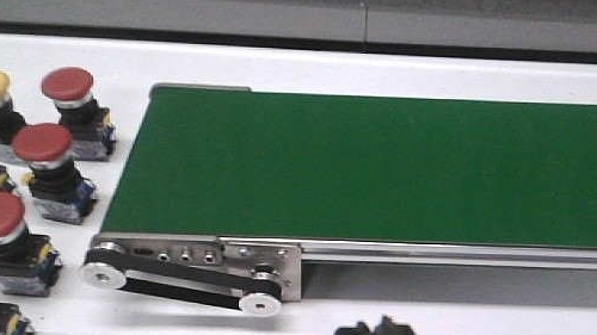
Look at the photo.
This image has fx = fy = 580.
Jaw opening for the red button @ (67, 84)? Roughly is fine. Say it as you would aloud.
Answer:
Four centimetres
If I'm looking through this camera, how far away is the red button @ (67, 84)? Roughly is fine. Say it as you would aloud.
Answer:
Forty-five centimetres
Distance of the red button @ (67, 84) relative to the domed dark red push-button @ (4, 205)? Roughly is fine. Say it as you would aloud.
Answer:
Thirteen centimetres
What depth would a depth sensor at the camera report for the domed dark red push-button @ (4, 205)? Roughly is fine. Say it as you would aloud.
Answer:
Thirty-seven centimetres
